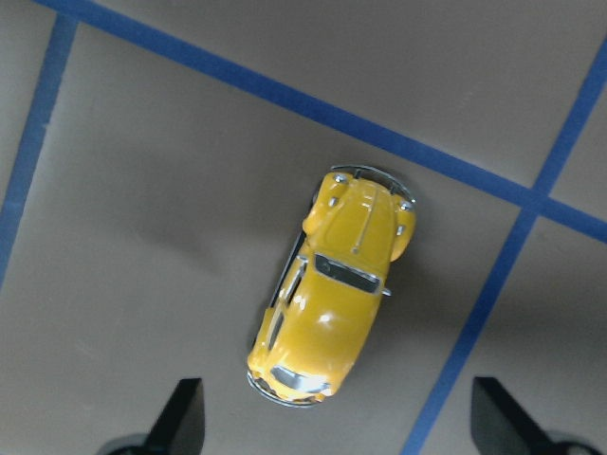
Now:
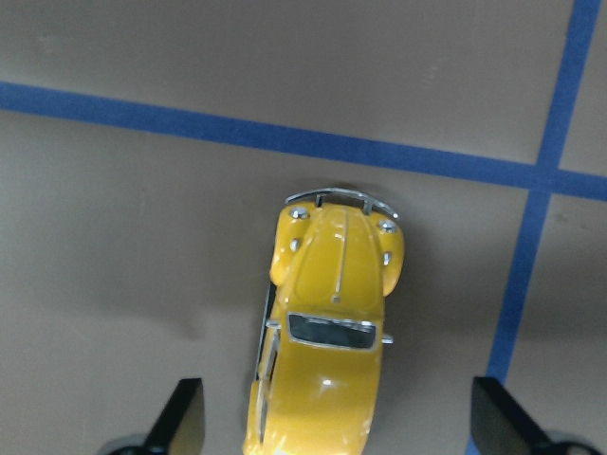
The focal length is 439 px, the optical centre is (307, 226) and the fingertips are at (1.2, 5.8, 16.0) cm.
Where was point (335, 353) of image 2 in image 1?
[346, 289]
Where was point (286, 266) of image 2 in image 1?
[320, 219]
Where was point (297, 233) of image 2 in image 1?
[336, 194]
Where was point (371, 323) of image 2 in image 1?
[376, 277]
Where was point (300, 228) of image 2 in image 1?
[338, 191]
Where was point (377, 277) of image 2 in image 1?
[390, 243]
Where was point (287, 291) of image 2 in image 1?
[318, 237]
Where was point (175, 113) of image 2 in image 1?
[261, 78]
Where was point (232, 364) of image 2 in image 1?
[253, 292]
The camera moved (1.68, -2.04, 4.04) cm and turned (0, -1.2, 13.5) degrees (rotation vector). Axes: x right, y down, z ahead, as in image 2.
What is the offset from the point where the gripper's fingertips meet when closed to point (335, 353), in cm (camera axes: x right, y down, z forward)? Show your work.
Same point in image 1: (346, 289)
Lens distortion: small
Corrected for the turn = (346, 289) rotated by (0, 1.2, -13.5) degrees = (369, 277)
Shift in y = 277 - 353 = -76 px
Pixels from centre = 277 - 226 = 51 px
Depth = (focal length × move down - pixels from centre × move ahead) / shift = (439 × (-2.04) - 51 × 4.04) / (-76) = (-895.56 - 206.04) / (-76) = -1101.6 / (-76) = 14.5 cm
Right of the camera = (x - centre x) × depth / focal length = (335 - 307) × 14.5 / 439 = 0.9 cm
Down from the camera = (y - centre y) × depth / focal length = (353 - 226) × 14.5 / 439 = 4.2 cm
Offset = (right, down, depth) - fingertips = (0.9, 4.2, 14.5) - (1.2, 5.8, 16.0) = (-0.3, -1.6, -1.5) cm
Would the fingertips close on that exact spot? no
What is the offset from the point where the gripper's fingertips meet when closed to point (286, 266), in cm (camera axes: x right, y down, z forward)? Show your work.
Same point in image 1: (320, 219)
Lens distortion: small
Corrected for the turn = (320, 219) rotated by (0, 1.2, -13.5) degrees = (327, 215)
Shift in y = 215 - 266 = -51 px
Pixels from centre = 215 - 226 = -11 px
Depth = (focal length × move down - pixels from centre × move ahead) / shift = (439 × (-2.04) - (-11) × 4.04) / (-51) = (-895.56 - (-44.44)) / (-51) = -851.12 / (-51) = 16.7 cm
Right of the camera = (x - centre x) × depth / focal length = (286 - 307) × 16.7 / 439 = -0.8 cm
Down from the camera = (y - centre y) × depth / focal length = (266 - 226) × 16.7 / 439 = 1.5 cm
Offset = (right, down, depth) - fingertips = (-0.8, 1.5, 16.7) - (1.2, 5.8, 16.0) = (-2.0, -4.3, 0.7) cm
Would the fingertips close on that exact spot? no
